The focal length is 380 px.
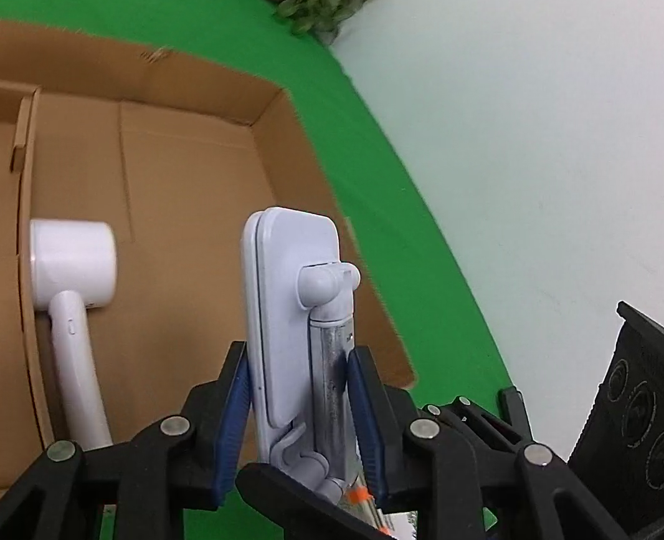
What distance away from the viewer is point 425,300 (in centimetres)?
55.1

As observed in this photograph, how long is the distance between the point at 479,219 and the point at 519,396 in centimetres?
32.9

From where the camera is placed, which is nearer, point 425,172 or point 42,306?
point 42,306

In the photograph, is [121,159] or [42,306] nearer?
[42,306]

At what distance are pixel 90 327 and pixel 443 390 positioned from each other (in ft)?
1.373

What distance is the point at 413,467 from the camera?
0.070 metres

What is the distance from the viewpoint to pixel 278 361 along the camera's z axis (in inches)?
4.10

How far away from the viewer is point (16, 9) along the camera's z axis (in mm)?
263

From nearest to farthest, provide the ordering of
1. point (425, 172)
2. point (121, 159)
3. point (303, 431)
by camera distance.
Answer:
1. point (303, 431)
2. point (121, 159)
3. point (425, 172)

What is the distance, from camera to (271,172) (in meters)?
0.413

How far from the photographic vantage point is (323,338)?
0.113 m

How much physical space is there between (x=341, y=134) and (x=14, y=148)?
0.544 m

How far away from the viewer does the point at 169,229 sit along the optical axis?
29.6cm

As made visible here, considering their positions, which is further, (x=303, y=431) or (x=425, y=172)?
(x=425, y=172)

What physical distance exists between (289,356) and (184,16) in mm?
638

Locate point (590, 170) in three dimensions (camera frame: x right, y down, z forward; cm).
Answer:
(44.4, -15.9, 52.5)

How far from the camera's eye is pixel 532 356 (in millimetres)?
613

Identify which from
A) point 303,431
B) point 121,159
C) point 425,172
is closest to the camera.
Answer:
point 303,431

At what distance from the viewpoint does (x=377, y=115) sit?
0.807 m

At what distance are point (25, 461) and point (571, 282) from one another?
71.6 centimetres

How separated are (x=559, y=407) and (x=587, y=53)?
631 millimetres

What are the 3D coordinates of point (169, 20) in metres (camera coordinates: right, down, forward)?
(-0.248, -0.393, 0.468)

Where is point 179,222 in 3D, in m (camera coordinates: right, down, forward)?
(-0.130, -0.040, 0.308)
